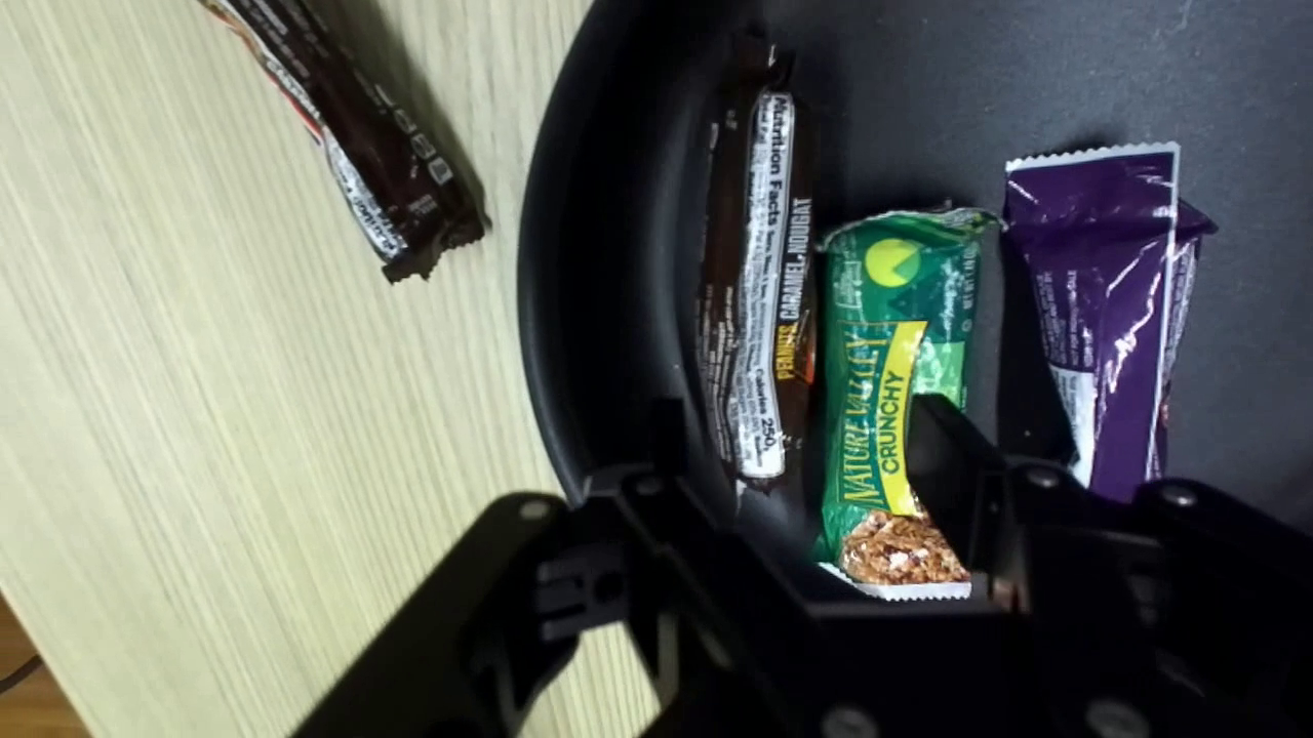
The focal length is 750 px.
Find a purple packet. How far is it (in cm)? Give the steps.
Position in the image: (1109, 287)
Edge pixels: (1084, 150), (1164, 435)
Span in pixels = √((1164 − 1084)² + (435 − 150)²) = 296 px
True span ≈ 8.2 cm
Distance from the camera = focal length × true span ÷ span in pixels = 750 × 8.2 ÷ 296 = 20.8 cm
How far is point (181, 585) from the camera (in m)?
0.35
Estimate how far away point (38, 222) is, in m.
0.27
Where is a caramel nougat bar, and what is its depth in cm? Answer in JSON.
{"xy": [760, 287], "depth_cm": 21.3}
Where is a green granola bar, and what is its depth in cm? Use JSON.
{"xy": [887, 308], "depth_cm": 21.1}
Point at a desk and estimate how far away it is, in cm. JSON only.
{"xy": [206, 429], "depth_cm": 30.5}
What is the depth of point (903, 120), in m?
0.21
